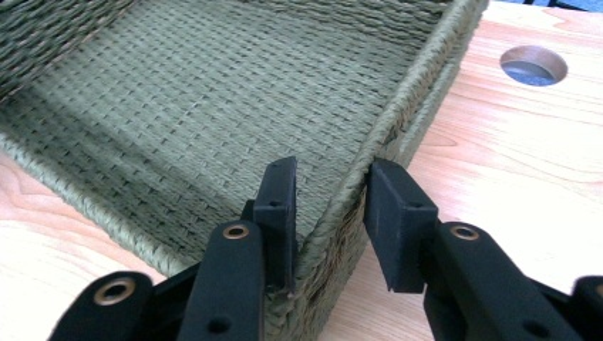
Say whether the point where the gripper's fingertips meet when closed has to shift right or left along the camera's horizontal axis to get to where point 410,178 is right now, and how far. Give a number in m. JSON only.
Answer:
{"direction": "right", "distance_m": 0.023}

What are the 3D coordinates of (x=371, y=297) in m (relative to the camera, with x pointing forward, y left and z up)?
(0.183, -0.042, -0.076)

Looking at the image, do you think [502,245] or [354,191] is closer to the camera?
[354,191]

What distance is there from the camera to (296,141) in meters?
0.233

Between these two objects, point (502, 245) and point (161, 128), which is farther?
point (161, 128)

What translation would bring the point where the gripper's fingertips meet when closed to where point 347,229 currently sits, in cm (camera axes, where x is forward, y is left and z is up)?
(0.3, -0.9, -1.6)

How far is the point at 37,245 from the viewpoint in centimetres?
23.1

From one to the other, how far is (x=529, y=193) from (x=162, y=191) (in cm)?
25.0

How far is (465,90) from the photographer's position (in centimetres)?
25.1

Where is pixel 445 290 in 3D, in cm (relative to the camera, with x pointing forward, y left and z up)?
(6.8, -3.2, -2.7)

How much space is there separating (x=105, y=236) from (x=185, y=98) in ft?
0.415

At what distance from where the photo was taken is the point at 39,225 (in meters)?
0.240

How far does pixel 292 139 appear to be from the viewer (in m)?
0.234

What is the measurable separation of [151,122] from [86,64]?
0.401ft

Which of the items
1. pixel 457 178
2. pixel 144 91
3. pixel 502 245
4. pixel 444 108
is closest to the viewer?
pixel 502 245

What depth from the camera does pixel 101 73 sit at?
297 mm

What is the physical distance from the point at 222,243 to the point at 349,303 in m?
0.140

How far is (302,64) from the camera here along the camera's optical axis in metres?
0.277

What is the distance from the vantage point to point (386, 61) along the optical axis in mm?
265

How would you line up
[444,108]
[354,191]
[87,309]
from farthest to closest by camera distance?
[444,108], [354,191], [87,309]

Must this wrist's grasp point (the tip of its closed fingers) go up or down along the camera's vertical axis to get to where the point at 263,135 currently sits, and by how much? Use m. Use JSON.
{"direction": "up", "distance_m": 0.033}

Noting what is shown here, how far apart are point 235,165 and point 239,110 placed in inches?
2.15

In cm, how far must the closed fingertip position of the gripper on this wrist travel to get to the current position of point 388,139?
3.8

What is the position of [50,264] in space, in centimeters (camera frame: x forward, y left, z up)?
(22.1, 18.1, -6.9)

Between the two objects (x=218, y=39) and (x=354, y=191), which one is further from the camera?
(x=218, y=39)

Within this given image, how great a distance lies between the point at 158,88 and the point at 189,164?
0.316 feet

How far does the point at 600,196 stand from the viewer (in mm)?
196
